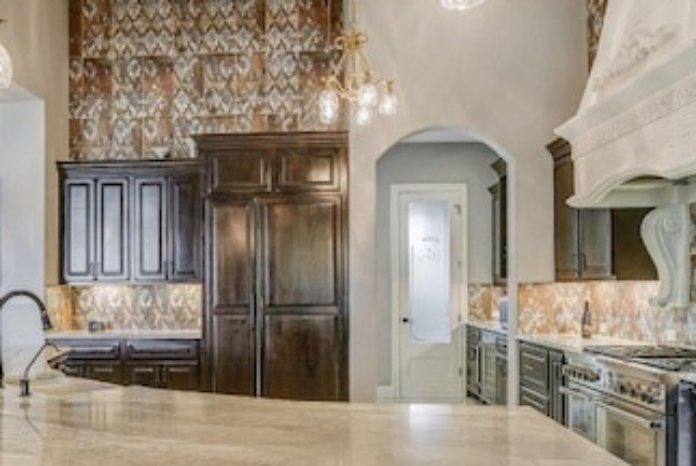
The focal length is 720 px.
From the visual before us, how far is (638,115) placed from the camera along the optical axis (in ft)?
14.1

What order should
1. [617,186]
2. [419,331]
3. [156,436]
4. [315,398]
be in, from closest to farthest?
[156,436] → [617,186] → [315,398] → [419,331]

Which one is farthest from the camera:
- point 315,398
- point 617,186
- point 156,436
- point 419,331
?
point 419,331

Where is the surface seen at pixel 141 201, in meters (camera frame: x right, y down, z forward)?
(-1.89, -0.28, 6.47)

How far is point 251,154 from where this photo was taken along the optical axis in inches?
242

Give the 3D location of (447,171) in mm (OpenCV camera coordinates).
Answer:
(1152, -709, 8889)

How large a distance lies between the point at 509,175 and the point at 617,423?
8.72 ft

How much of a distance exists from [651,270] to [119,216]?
4365 millimetres

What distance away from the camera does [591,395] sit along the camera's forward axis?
4.54 metres

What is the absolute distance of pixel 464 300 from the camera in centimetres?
873

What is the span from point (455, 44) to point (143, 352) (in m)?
3.67

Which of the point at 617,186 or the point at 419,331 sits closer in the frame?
the point at 617,186

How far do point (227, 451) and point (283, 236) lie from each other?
4331mm

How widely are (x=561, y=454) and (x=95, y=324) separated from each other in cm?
541

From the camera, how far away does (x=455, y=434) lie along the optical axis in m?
2.07

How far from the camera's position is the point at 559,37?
6261mm

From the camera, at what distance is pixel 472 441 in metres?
1.99

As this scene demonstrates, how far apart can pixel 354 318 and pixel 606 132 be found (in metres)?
2.40

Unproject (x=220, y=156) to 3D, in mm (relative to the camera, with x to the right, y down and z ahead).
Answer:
(-1094, -640, 6140)

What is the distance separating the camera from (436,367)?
8665mm

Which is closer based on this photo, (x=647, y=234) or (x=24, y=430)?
(x=24, y=430)

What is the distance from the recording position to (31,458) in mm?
1665

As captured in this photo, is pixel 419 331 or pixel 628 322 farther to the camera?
pixel 419 331
